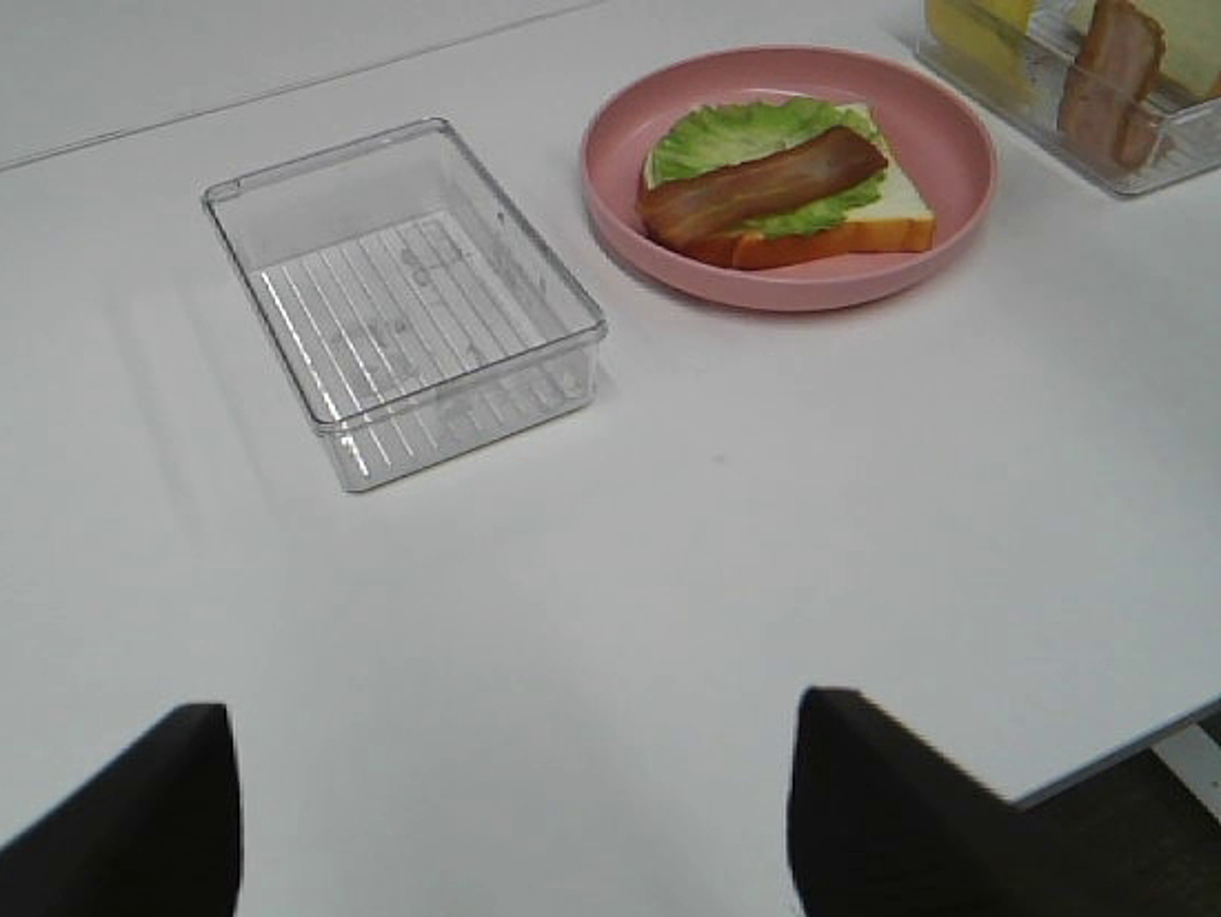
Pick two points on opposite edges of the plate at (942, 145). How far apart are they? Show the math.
Real size ~ 20.5 cm
Edges: (582, 178), (995, 178)
Apparent size = 995 - 582 = 413 px
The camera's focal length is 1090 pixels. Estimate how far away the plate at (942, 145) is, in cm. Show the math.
Distance from the camera = focal length * real size / apparent size = 1090 * 20.5 / 413 = 54.1 cm
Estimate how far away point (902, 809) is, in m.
0.092
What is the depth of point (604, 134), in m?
0.607
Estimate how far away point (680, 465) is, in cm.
47.5
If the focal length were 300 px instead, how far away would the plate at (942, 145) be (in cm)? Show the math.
Distance from the camera = focal length * real size / apparent size = 300 * 20.5 / 413 = 14.9 cm
